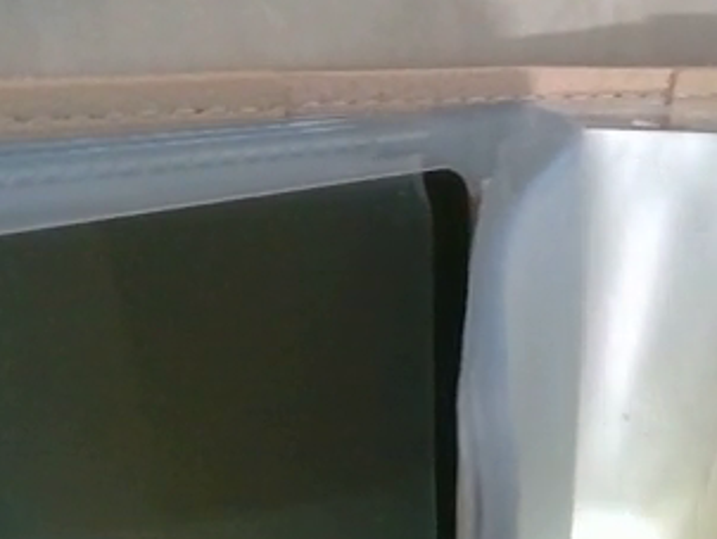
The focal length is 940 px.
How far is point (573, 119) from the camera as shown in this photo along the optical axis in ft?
0.349

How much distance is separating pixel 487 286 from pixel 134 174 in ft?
0.119

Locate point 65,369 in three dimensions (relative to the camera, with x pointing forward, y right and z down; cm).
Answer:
(9.5, -2.9, 1.0)

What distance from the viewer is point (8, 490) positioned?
97mm

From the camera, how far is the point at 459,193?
0.103 meters

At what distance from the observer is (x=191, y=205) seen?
94 millimetres

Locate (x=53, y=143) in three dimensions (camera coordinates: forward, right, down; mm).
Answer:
(89, -27, -11)

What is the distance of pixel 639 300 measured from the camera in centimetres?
11.2

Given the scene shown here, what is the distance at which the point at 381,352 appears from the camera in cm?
10.7

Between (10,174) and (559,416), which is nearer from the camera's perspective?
(10,174)

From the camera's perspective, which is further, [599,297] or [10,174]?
[599,297]

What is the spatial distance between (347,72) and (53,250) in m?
0.033

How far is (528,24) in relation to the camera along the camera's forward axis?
10.2 cm

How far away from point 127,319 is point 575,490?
6.0 centimetres

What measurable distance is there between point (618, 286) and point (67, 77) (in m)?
0.064

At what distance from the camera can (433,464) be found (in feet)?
0.374

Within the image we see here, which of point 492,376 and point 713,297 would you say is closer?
point 492,376

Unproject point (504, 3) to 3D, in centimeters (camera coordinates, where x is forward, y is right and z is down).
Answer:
(10.0, 1.5, -2.8)

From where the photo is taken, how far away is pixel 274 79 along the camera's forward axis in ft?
0.309

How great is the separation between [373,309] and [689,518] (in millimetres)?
62
